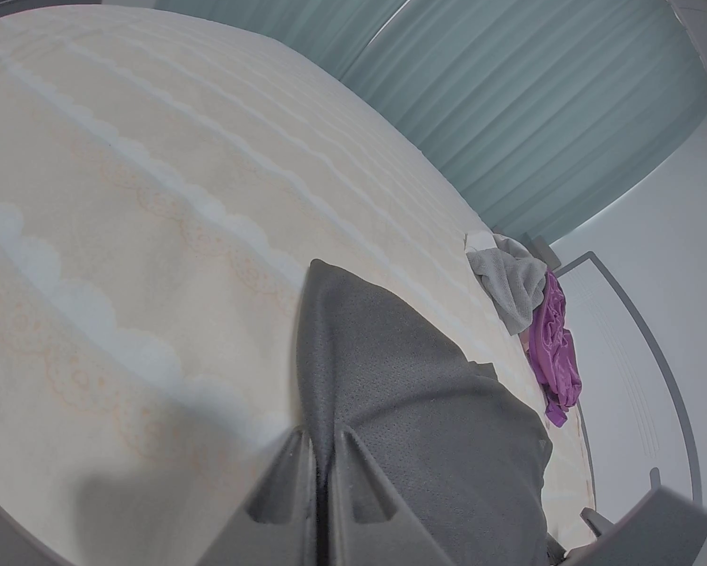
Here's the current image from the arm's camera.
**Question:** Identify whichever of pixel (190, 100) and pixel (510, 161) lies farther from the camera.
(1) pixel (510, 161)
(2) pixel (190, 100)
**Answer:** (1) pixel (510, 161)

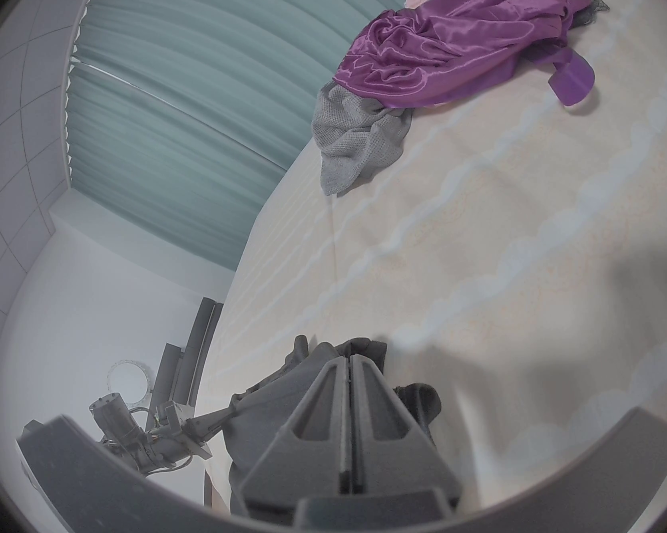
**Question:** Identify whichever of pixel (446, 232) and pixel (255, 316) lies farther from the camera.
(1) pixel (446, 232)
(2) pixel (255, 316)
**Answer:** (2) pixel (255, 316)

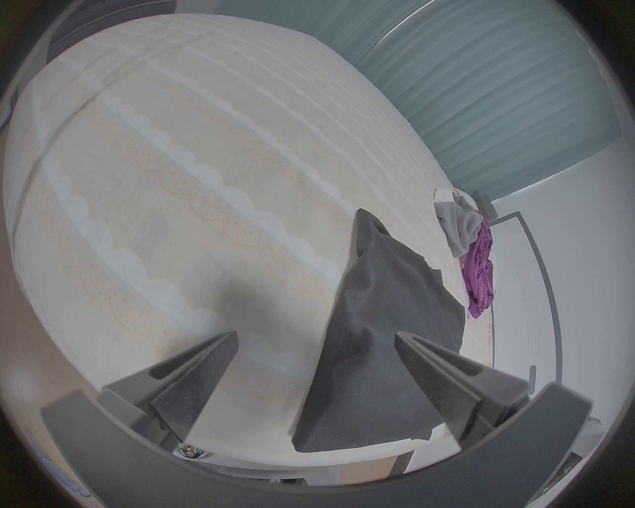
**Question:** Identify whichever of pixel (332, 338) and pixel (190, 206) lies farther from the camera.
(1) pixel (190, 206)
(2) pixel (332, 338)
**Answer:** (2) pixel (332, 338)

